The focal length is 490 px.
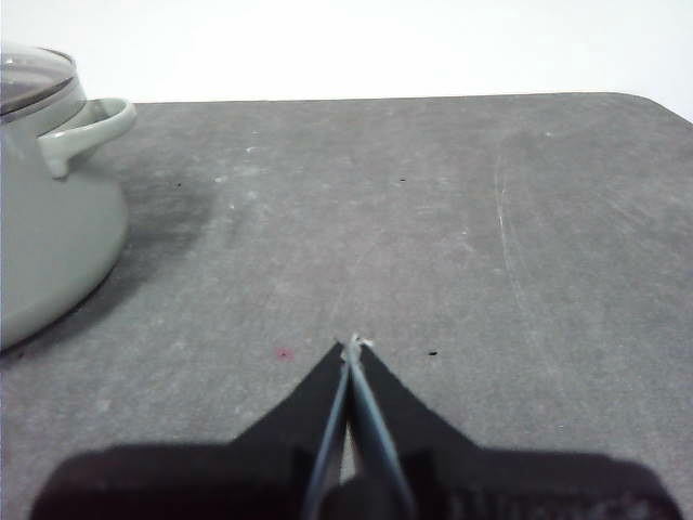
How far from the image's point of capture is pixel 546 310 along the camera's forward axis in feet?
1.049

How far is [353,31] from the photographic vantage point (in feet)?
2.186

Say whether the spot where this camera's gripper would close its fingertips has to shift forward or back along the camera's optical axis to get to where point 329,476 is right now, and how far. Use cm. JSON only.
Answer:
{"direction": "back", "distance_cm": 3.9}

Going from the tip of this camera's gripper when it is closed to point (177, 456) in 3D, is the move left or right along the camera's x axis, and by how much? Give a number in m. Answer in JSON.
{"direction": "left", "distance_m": 0.020}

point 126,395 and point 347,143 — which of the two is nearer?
point 126,395

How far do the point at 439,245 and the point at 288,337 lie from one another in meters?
0.150

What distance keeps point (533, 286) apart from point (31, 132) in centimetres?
31.8

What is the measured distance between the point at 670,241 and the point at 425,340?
0.231m

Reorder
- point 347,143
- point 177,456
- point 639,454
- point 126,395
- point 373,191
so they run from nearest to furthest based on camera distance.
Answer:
1. point 177,456
2. point 639,454
3. point 126,395
4. point 373,191
5. point 347,143

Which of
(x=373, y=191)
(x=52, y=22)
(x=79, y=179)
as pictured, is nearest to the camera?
(x=79, y=179)

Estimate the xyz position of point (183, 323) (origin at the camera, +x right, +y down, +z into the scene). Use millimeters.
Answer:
(-111, 42, 318)

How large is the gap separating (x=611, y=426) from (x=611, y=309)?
0.097 meters

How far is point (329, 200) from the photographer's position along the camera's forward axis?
456mm

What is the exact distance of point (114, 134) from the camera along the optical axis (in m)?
0.284

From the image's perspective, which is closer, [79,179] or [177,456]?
[177,456]

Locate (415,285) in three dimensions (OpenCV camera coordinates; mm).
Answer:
(43, 19, 346)

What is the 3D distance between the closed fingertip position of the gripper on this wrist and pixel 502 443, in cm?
14.4

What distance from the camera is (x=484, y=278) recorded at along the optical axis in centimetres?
35.0

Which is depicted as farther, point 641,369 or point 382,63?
point 382,63

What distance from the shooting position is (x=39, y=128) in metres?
0.262

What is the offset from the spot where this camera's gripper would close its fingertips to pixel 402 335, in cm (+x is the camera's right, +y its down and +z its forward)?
(3.0, 2.2, 17.0)

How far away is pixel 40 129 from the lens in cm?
26.2

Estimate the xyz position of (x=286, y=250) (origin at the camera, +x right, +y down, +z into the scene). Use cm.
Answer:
(-5.5, -0.6, 38.7)

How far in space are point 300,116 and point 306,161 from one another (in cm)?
15.9

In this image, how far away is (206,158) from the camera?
0.543m

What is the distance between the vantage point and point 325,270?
36.3 cm

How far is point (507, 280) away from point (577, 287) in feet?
0.153
